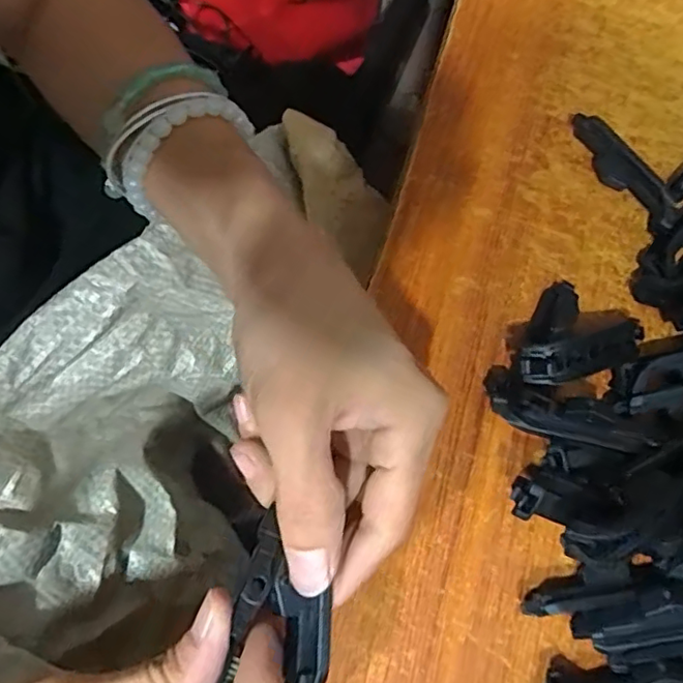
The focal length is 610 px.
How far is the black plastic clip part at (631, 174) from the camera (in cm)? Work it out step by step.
Opposite edges: (570, 119), (673, 222)
Real size: about 7.5 cm
Size in pixels = sqrt((673 - 570)^2 + (222 - 119)^2) = 146 px
Depth = focal length * real size / size in pixels = 610 * 7.5 / 146 = 31.3 cm
